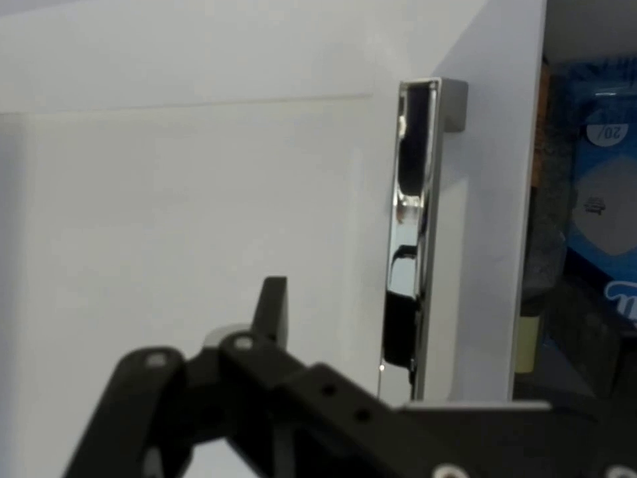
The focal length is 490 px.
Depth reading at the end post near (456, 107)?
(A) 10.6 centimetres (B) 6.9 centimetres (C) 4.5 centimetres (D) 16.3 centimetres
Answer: (D)
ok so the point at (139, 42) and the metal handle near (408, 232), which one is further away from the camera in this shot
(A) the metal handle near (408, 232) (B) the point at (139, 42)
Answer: (B)
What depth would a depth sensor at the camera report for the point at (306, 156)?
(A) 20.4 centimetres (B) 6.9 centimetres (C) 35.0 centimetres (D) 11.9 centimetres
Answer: (A)
